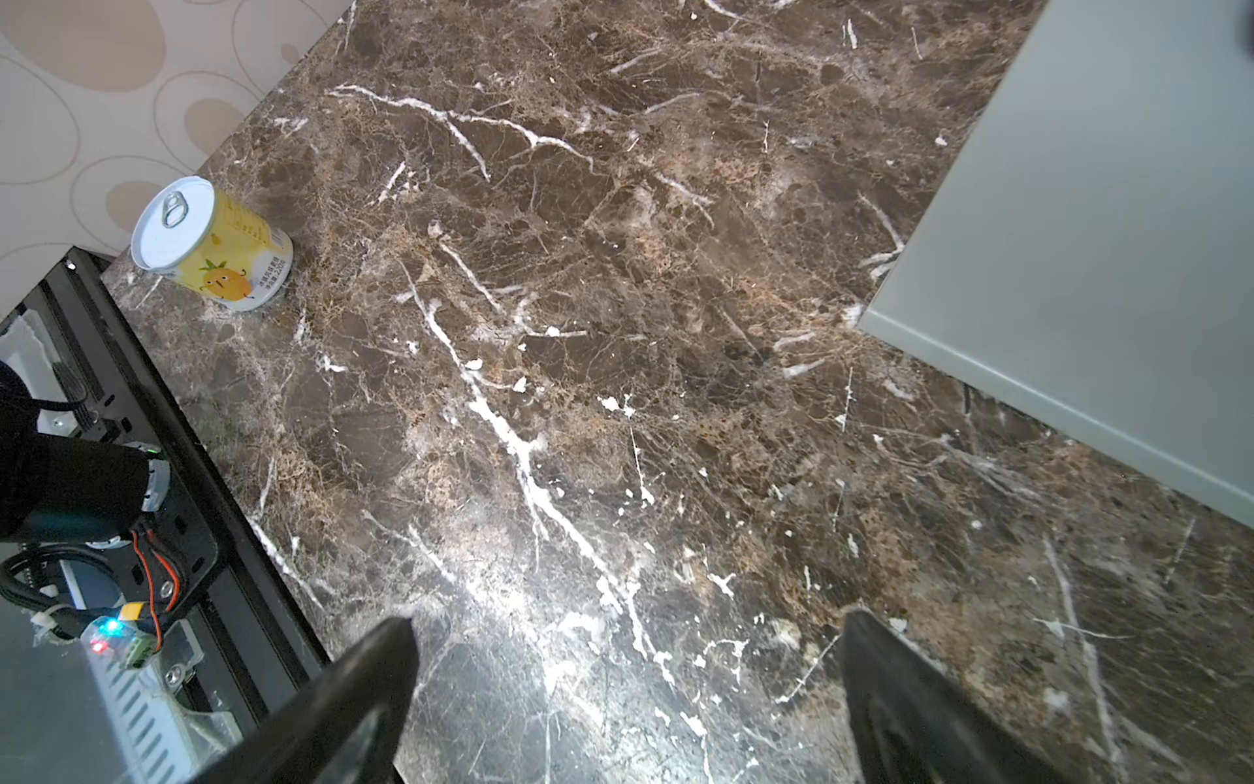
To fit around the tenth tin at [211, 244], the fingers should spread 2.8 inches.
